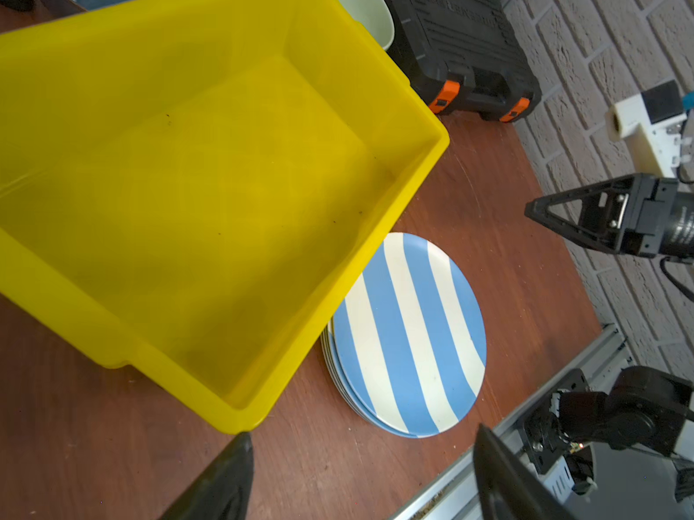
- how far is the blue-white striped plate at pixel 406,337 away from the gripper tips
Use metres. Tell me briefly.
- Around 0.258 meters, I'd say.
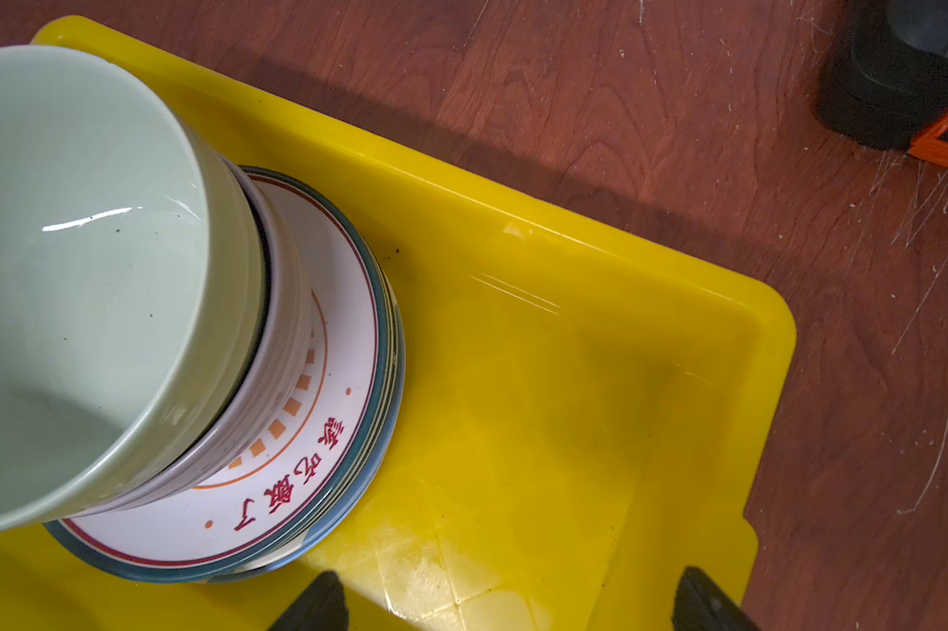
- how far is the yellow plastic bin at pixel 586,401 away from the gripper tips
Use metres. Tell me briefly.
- Around 0.166 meters, I'd say.
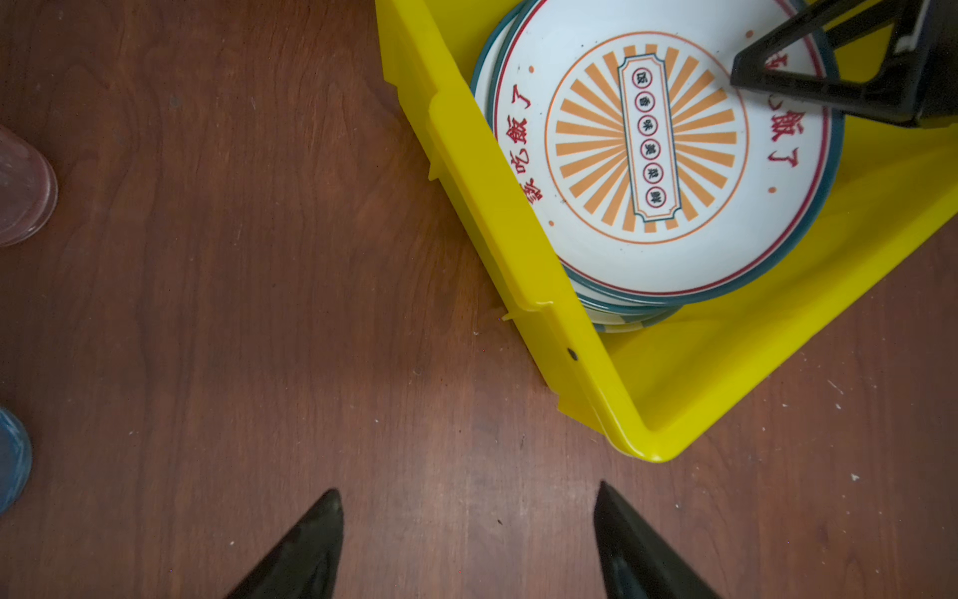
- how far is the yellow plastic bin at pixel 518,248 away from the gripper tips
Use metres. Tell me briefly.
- Around 0.086 meters, I'd say.
